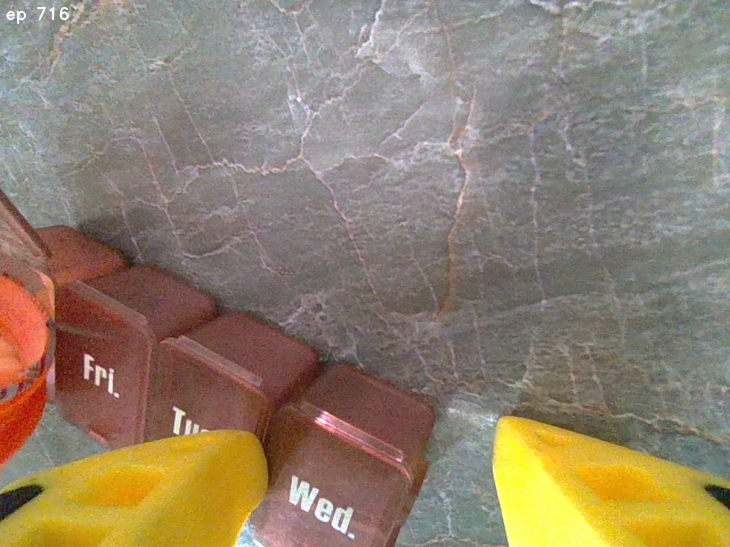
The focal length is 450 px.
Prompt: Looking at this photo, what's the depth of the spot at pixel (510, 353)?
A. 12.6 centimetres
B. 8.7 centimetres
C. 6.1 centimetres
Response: B

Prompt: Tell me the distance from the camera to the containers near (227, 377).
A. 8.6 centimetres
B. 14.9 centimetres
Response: A

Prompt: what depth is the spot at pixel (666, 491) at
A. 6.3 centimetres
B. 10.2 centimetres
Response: A

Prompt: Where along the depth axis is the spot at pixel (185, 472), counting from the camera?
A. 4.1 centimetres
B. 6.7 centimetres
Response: B

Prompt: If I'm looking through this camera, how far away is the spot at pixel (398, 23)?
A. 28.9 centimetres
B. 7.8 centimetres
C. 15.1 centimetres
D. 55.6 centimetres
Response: B

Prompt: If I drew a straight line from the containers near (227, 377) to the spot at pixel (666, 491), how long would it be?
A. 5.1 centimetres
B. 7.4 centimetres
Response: B

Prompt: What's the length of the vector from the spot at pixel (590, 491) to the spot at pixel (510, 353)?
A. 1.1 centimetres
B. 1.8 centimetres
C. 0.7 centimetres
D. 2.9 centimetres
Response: D

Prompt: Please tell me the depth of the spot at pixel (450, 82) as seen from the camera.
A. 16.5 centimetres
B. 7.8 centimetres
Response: B

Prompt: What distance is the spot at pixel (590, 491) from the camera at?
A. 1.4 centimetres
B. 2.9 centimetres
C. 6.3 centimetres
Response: C

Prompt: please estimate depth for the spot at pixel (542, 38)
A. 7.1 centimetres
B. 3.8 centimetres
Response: A

